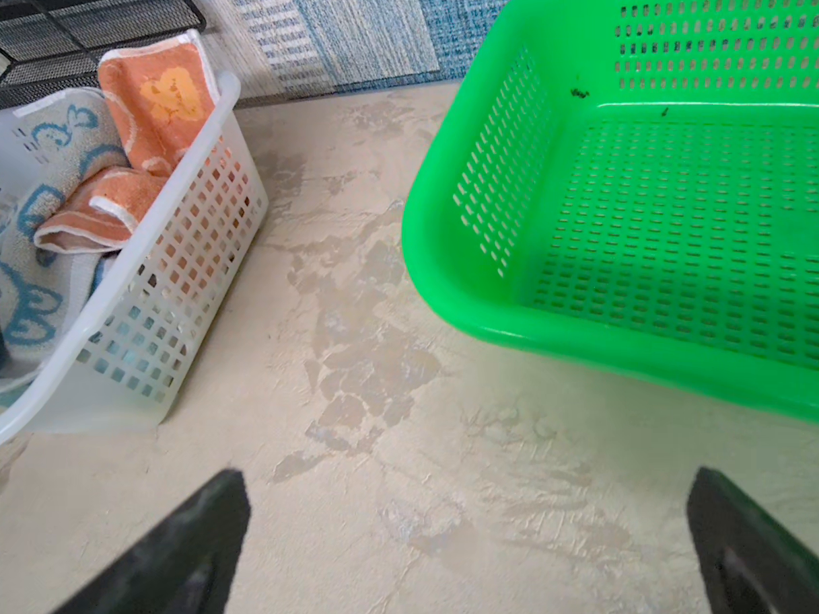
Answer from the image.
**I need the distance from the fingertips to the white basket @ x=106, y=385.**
about 26.3 centimetres

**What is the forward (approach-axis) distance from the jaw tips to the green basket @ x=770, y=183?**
about 20.1 centimetres

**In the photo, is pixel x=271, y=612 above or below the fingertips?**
below

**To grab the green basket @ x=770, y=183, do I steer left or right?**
right

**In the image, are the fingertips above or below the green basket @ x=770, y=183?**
below

